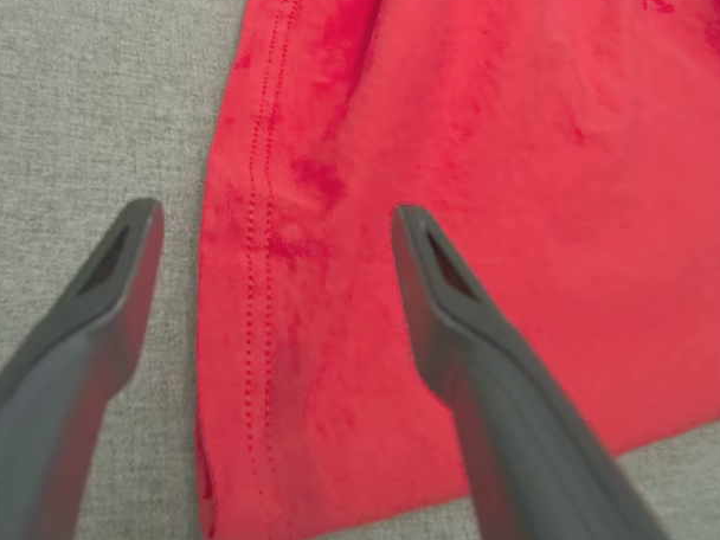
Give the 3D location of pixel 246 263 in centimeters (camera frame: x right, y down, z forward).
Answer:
(-2.7, -0.1, 13.7)

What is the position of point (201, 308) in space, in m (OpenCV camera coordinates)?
(-0.036, 0.009, 0.130)

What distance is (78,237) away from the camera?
0.127 metres

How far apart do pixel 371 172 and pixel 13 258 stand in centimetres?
9.7

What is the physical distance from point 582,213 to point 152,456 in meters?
0.153

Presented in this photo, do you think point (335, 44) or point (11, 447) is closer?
point (11, 447)

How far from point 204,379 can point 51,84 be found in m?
0.088

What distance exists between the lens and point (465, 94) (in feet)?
0.659

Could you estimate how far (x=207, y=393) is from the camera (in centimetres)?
12.3

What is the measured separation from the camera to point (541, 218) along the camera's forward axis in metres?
0.195

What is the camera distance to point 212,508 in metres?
0.116

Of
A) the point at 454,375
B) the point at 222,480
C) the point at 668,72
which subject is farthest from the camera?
the point at 668,72

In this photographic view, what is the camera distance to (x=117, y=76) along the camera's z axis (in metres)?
0.148

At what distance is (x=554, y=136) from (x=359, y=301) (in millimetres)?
103

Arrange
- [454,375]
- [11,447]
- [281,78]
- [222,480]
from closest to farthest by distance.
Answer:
[11,447], [454,375], [222,480], [281,78]

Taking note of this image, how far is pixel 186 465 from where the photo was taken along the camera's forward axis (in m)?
0.122

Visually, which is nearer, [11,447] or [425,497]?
[11,447]

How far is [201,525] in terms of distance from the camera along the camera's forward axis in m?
0.118

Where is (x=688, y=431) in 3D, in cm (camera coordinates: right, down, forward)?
(9.6, 4.7, 19.6)

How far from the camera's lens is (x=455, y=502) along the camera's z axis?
151mm

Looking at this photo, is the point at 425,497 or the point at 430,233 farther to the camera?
the point at 425,497

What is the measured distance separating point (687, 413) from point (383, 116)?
125 mm

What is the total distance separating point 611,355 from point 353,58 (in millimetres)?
119
